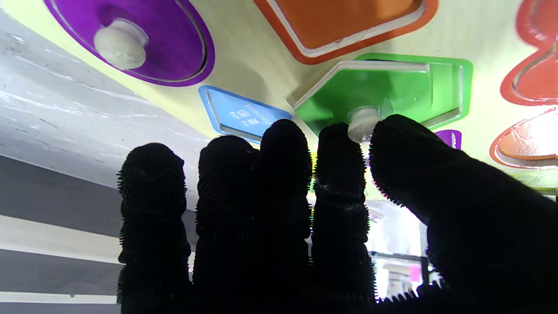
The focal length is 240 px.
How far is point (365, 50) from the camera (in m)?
0.075
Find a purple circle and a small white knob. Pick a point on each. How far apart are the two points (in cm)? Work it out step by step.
Purple circle: at (179, 63), depth ≈ 8.6 cm
Small white knob: at (120, 39), depth ≈ 6.7 cm
Gap across the image ≈ 1.0 cm
Depth gap = 8.6 − 6.7 = 1.9 cm
Straight-line distance = √(gap across the image² + depth gap²) = √(1.0² + 1.9²) = 2.1 cm
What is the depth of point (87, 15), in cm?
7.0
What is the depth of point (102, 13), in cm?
6.9
